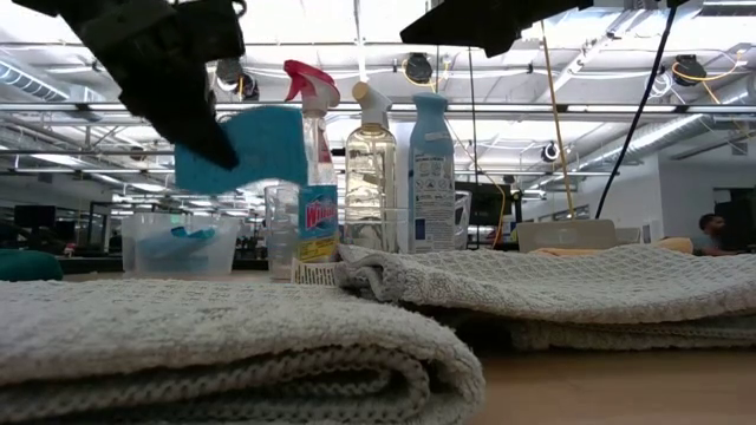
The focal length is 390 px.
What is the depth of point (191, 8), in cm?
30.6
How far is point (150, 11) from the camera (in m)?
0.233
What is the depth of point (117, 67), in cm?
29.0
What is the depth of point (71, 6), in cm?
28.8
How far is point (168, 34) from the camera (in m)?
0.296
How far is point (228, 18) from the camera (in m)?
0.313
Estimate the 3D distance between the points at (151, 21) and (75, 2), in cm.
11.2
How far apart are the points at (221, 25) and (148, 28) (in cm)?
8.7
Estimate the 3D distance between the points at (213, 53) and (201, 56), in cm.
1.0
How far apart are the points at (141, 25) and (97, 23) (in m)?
0.023
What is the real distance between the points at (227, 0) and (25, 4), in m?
0.159
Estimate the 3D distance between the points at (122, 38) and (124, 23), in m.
0.010
